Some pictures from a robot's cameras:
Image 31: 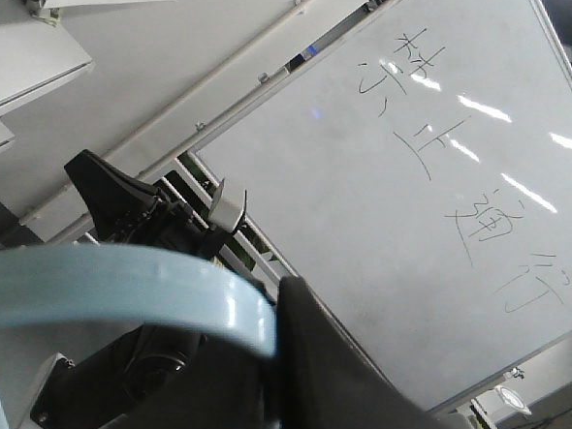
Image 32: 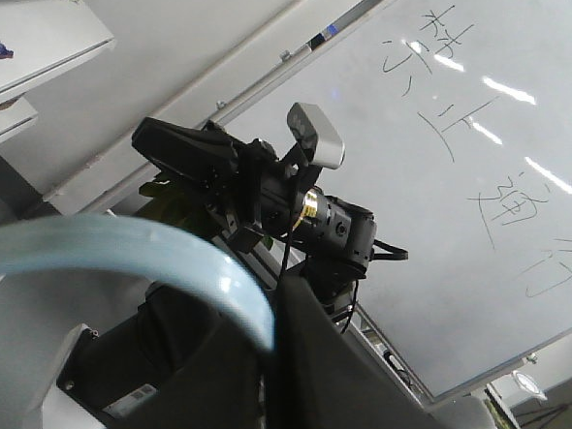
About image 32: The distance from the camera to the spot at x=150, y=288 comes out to 1.5 feet.
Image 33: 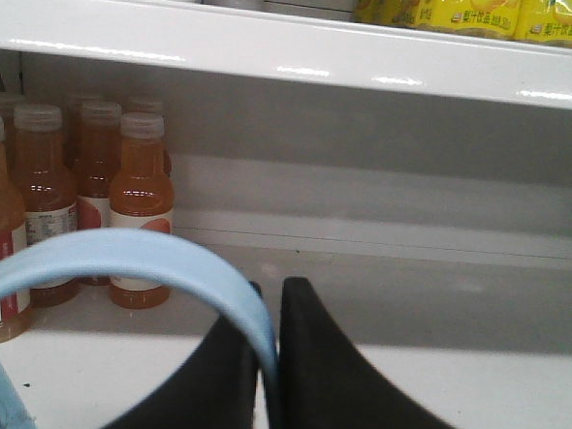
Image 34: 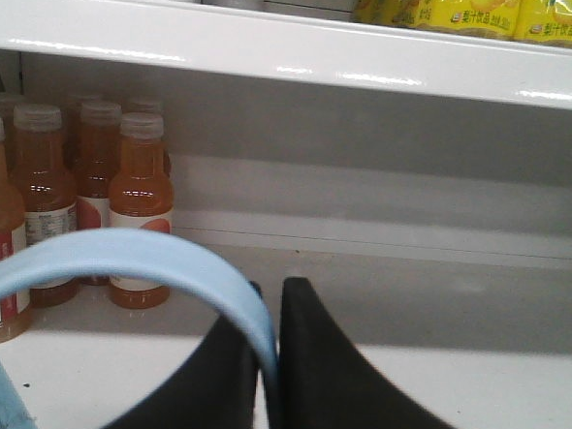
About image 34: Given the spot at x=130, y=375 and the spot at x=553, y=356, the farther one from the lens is the spot at x=553, y=356.
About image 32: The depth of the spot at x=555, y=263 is 4.6 feet.
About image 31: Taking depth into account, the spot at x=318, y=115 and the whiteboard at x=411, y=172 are 1.0 feet apart.
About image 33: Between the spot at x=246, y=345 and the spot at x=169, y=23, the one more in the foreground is the spot at x=246, y=345.
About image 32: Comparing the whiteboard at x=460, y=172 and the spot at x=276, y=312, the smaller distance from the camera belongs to the spot at x=276, y=312.
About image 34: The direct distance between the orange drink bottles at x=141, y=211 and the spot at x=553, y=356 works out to 1.5 feet.
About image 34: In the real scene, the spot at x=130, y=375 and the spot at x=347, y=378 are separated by 1.3 feet, point to point.
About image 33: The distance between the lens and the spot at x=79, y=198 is 1.6 feet.
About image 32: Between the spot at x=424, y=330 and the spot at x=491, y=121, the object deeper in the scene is the spot at x=424, y=330.
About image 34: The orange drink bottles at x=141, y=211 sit 1.5 feet from the camera.
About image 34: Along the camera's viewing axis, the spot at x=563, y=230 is 2.3 feet out.
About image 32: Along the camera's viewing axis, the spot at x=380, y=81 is 3.9 feet out.
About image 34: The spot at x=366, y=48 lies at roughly 0.8 feet from the camera.
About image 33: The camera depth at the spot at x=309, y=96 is 2.0 feet.
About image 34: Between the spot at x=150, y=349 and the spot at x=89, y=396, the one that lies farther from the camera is the spot at x=150, y=349.
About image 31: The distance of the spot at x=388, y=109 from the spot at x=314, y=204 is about 1.0 feet.
